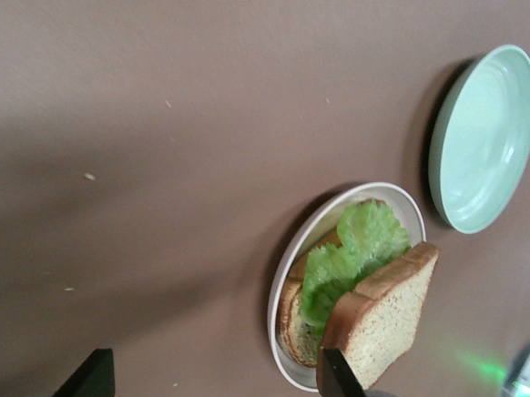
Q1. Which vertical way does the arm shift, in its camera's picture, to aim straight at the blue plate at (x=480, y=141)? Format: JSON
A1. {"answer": "up"}

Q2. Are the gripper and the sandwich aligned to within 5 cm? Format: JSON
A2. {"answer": false}

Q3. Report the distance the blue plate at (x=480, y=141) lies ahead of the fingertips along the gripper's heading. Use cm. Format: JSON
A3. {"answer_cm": 25.0}

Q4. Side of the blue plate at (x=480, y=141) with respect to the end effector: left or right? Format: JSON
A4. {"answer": "right"}

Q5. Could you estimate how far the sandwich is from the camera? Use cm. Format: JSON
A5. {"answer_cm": 27.0}

